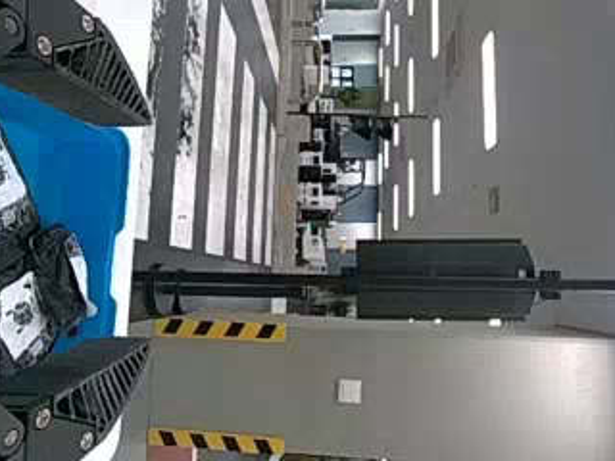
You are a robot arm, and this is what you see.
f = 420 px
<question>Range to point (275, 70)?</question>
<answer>6619 mm</answer>
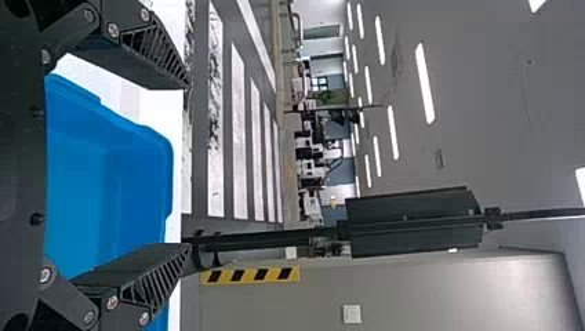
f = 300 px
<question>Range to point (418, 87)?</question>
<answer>4930 mm</answer>
